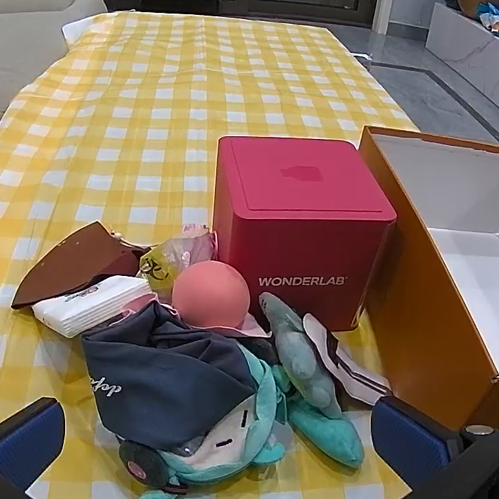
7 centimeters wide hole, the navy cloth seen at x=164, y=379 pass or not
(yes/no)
no

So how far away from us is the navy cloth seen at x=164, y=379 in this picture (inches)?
Looking through the camera, the navy cloth seen at x=164, y=379 is about 11.4 inches away.

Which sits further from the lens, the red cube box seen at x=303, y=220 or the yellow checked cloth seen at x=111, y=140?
Of the yellow checked cloth seen at x=111, y=140 and the red cube box seen at x=303, y=220, the one with the larger depth is the yellow checked cloth.

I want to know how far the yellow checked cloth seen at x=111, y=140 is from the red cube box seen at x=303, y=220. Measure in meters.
In the real scene, the yellow checked cloth seen at x=111, y=140 and the red cube box seen at x=303, y=220 are separated by 0.374 meters, point to point.

